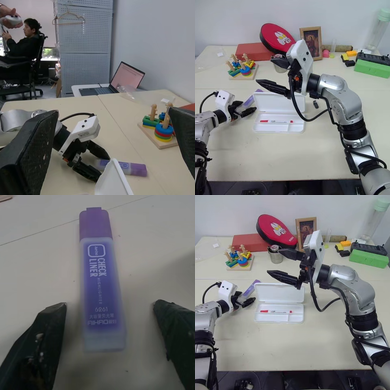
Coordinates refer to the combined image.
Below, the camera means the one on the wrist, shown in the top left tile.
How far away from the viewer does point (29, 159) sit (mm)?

63 millimetres

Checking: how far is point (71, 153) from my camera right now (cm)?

33.8 centimetres

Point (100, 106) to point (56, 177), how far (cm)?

39.2 centimetres

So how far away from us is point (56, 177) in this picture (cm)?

36.1 centimetres

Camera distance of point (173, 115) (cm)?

9.5 centimetres

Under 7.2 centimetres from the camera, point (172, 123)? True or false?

False

